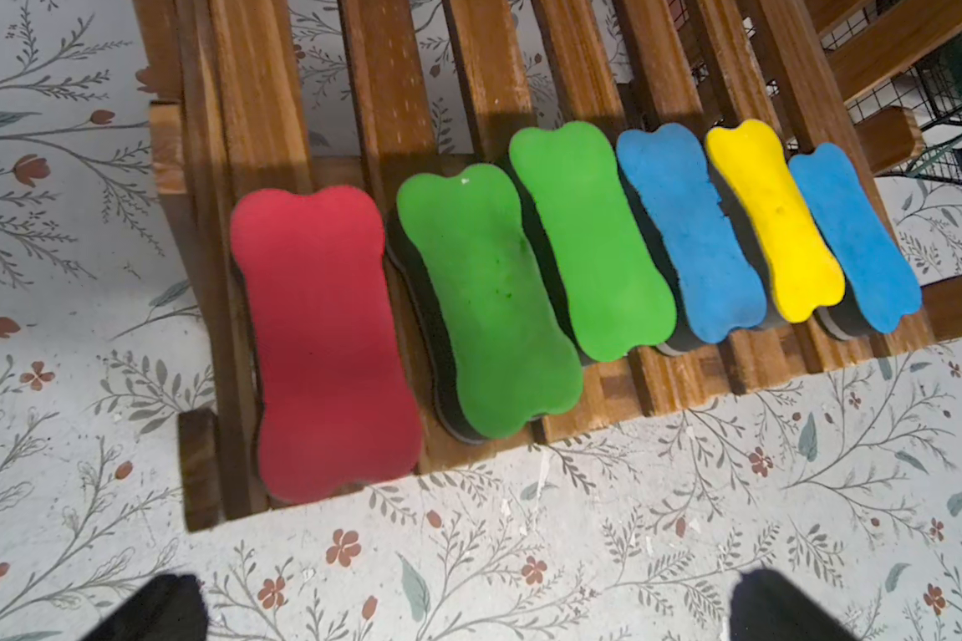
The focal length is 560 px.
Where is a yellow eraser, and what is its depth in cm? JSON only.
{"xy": [745, 150], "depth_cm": 20.0}
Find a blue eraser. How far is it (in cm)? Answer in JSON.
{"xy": [718, 283], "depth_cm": 17.9}
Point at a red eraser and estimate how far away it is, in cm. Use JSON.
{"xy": [338, 429], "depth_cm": 12.6}
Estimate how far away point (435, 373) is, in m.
0.147
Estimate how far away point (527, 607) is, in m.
0.297
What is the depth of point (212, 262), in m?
0.150
